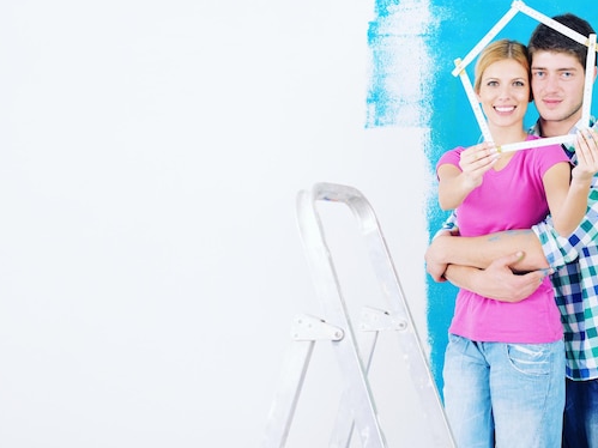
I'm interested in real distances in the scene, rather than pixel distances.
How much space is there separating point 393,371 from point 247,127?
33.0 inches

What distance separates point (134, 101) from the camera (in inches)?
105

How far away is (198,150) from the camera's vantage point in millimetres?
2624

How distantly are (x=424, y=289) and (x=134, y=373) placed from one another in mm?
914

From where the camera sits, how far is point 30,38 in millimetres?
2747

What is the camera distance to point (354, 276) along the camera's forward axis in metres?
2.49

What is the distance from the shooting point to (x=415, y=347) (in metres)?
1.49

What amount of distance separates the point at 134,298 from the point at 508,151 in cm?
137

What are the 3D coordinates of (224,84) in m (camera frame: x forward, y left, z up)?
(2.63, 0.22, 0.42)

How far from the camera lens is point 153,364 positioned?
8.60 ft

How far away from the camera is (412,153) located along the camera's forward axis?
2457mm

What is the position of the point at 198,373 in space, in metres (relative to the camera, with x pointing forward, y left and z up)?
(2.59, 0.30, -0.45)

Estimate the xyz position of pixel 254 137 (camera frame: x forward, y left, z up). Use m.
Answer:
(2.59, 0.13, 0.26)

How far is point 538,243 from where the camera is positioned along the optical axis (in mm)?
1627

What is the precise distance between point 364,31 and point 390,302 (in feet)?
4.03

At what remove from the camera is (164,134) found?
104 inches

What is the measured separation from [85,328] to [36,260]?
0.87 ft

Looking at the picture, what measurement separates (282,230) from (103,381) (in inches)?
28.2

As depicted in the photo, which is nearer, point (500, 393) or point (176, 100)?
point (500, 393)

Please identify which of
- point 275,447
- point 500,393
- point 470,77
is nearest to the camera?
point 275,447

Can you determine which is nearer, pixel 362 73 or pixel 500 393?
pixel 500 393

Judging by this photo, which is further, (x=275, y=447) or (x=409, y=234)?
(x=409, y=234)

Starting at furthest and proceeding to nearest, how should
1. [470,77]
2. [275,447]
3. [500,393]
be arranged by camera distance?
[470,77] → [500,393] → [275,447]
